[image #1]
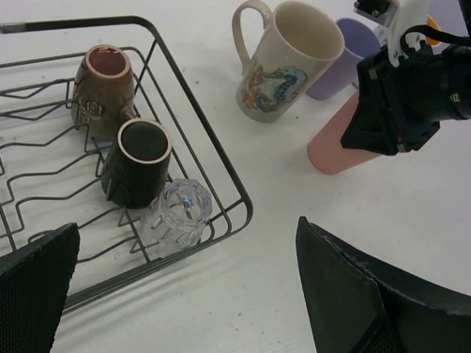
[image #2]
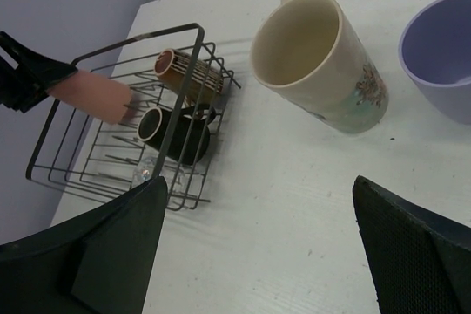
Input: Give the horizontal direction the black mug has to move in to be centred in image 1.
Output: right
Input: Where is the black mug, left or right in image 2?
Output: left
